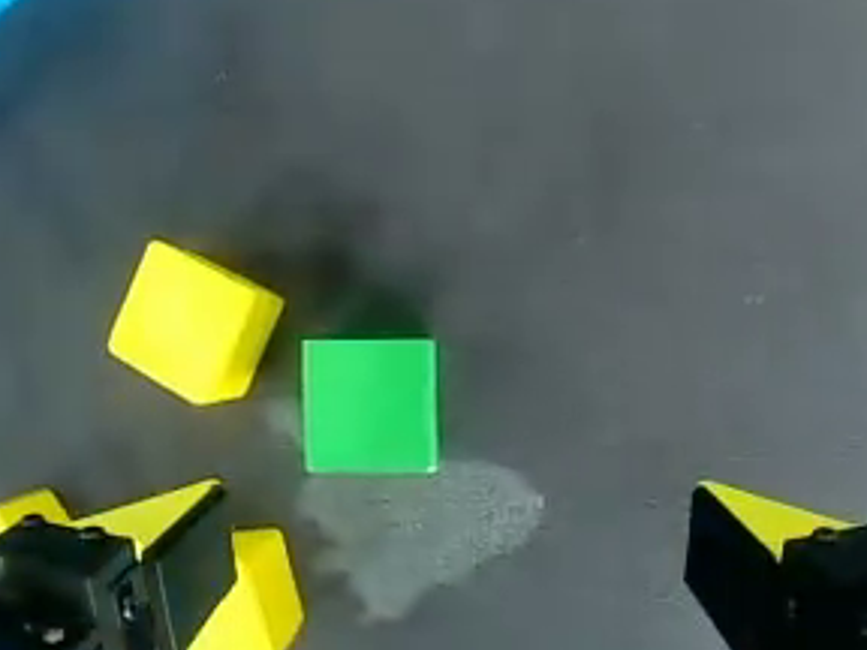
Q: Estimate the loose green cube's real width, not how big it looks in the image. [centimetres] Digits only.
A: 3.0
